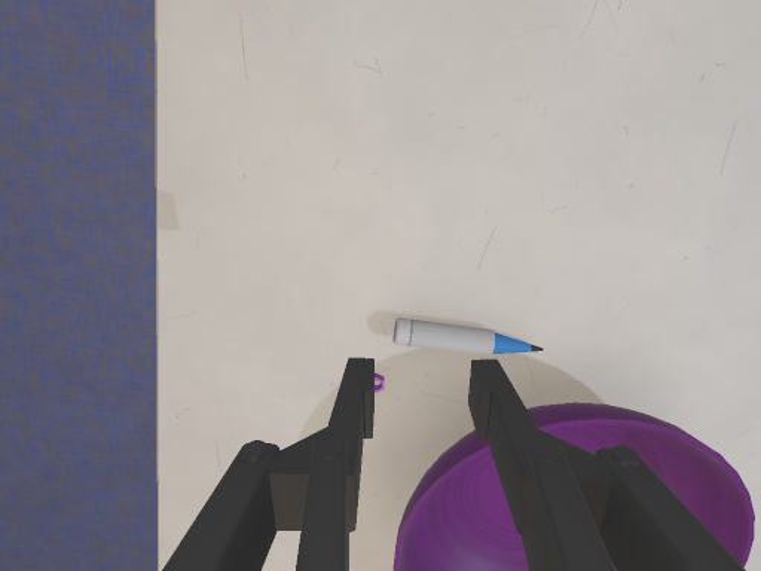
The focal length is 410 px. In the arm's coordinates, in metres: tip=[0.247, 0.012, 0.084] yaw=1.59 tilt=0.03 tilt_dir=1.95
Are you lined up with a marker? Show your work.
Marker: at (457, 338)
Spot straight below the gripper: (402, 268)
Error right in the picture: about 0.029 m
Error up in the picture: about -0.036 m
Picture right, in the arm's axes = (cos(yaw), sin(yaw)) = (cos(1.59), sin(1.59)) = (-0.019, 1.000)
Picture up, in the arm's axes = (-sin(yaw), cos(yaw)) = (-1.000, -0.019)
Move = error right * picture right + error up * picture up = 0.029 * (-0.019, 1.000) + (-0.036) * (-1.000, -0.019) = (0.035, 0.030) m
Target = tip + move = (0.247, 0.012) + (0.035, 0.030) = (0.282, 0.042) m
Length of the move = sqrt(0.035^2 + 0.030^2) = 0.046 m
Lined up (within 0.02 m)? 0.046 >= 0.02, so no
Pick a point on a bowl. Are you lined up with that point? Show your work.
Bowl: at (482, 516)
Spot straight below the gripper: (402, 268)
Error right in the picture: about 0.057 m
Error up in the picture: about -0.179 m
Picture right, in the arm's axes = (cos(yaw), sin(yaw)) = (cos(1.59), sin(1.59)) = (-0.019, 1.000)
Picture up, in the arm's axes = (-sin(yaw), cos(yaw)) = (-1.000, -0.019)
Move = error right * picture right + error up * picture up = 0.057 * (-0.019, 1.000) + (-0.179) * (-1.000, -0.019) = (0.178, 0.060) m
Target = tip + move = (0.247, 0.012) + (0.178, 0.060) = (0.425, 0.072) m
Length of the move = sqrt(0.178^2 + 0.060^2) = 0.188 m
Lined up (within 0.02 m)? 0.188 >= 0.02, so no
